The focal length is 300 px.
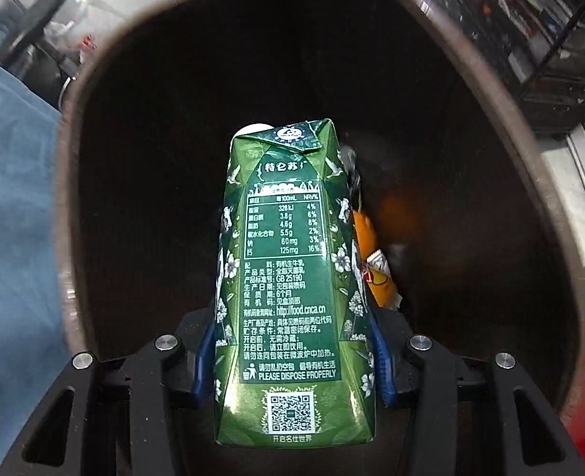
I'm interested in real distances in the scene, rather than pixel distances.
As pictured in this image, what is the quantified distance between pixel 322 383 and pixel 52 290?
233 millimetres

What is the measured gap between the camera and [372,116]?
0.23m

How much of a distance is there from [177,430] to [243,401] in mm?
24

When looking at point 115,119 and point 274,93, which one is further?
point 274,93

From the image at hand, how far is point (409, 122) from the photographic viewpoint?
171 mm

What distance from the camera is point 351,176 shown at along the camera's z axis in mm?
331

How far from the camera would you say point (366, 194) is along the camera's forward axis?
34.7 centimetres

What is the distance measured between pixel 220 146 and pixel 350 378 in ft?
0.85

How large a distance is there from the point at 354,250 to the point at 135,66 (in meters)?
0.17

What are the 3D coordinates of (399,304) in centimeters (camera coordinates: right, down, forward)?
(12.6, 8.0, 32.9)

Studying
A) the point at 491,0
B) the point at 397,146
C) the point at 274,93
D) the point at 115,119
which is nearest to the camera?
the point at 115,119

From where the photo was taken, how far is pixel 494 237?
0.401ft

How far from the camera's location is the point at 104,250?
0.13 metres

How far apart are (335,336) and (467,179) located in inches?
4.31

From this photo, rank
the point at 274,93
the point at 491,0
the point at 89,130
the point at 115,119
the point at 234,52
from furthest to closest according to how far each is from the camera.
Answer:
the point at 491,0, the point at 274,93, the point at 234,52, the point at 115,119, the point at 89,130

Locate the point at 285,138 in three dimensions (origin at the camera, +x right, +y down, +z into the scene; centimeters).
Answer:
(-0.3, -4.1, 11.6)

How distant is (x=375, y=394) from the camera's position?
79 millimetres

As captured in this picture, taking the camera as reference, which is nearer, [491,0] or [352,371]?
[352,371]

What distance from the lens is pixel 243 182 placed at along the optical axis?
0.355 feet

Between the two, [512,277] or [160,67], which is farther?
[160,67]

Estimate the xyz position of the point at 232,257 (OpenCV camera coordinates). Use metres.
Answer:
(-0.019, 0.007, 0.095)

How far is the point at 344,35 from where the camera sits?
0.17 meters
